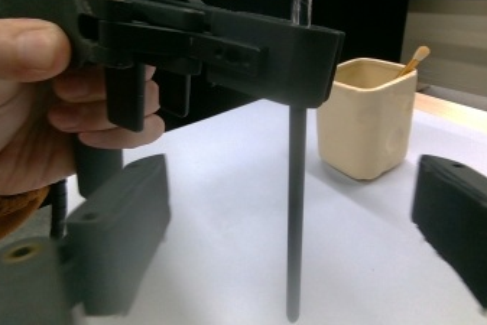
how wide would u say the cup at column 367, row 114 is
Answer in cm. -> 10.0
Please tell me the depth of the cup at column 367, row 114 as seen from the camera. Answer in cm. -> 29.7
